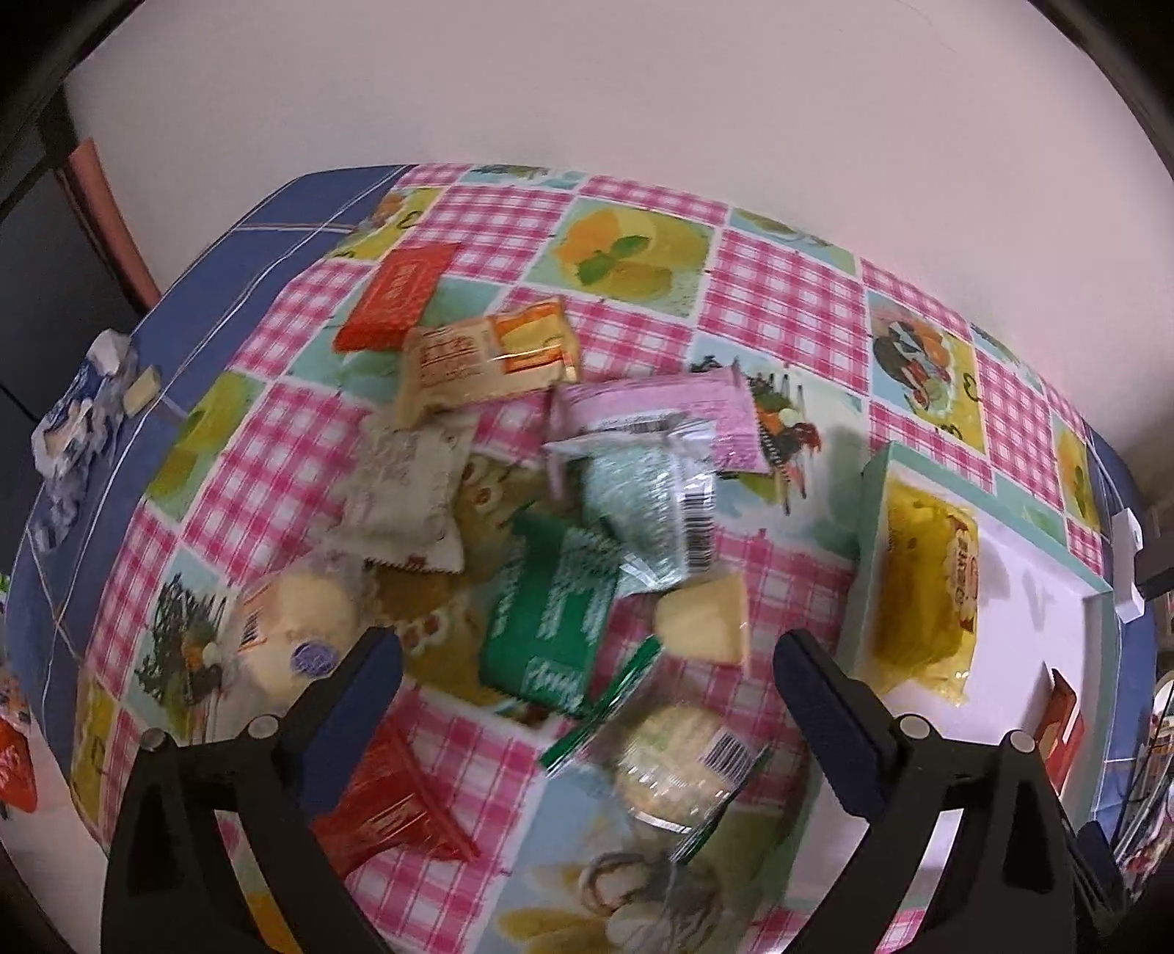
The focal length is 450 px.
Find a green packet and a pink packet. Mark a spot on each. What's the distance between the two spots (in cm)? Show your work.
Green packet: pixel (547, 624), depth ≈ 15.2 cm
Pink packet: pixel (661, 412), depth ≈ 19.2 cm
Gap in the image plane ≈ 9.4 cm
Depth gap = 19.2 - 15.2 = 4.0 cm
Total distance = √(gap in the image plane² + depth gap²) = √(9.4² + 4.0²) = 10.2 cm
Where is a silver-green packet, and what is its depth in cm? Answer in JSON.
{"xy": [646, 507], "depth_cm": 16.8}
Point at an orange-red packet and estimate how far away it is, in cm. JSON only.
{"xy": [397, 298], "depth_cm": 25.2}
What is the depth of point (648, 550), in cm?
17.2
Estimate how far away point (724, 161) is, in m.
0.283
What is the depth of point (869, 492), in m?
0.201
